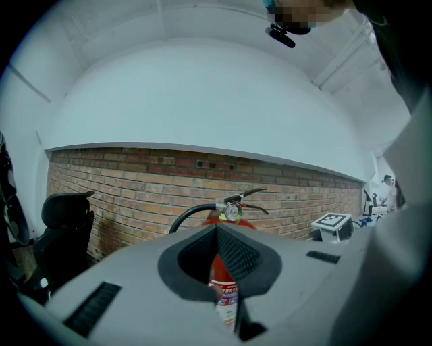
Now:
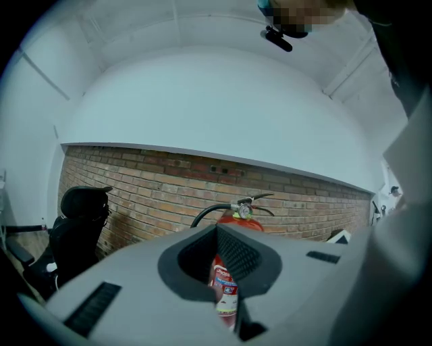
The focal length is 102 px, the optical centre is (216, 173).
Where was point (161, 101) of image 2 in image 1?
[141, 94]
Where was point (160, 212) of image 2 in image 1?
[147, 214]
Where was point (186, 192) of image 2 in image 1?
[172, 190]
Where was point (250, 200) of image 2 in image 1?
[238, 197]
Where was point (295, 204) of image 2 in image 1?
[288, 196]
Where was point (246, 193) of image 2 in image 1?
[236, 188]
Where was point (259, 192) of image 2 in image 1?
[250, 186]
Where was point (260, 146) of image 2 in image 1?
[249, 136]
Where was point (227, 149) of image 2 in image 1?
[212, 140]
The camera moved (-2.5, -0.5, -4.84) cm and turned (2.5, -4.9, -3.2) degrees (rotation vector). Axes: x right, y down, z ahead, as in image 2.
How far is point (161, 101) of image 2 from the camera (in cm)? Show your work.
In image 1: (141, 94)
Lens distortion: too large to triangulate
Estimated depth ≈ 58.2 cm
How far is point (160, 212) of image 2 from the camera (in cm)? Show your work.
In image 1: (147, 214)
Lens distortion: too large to triangulate
Estimated depth ≈ 59.4 cm
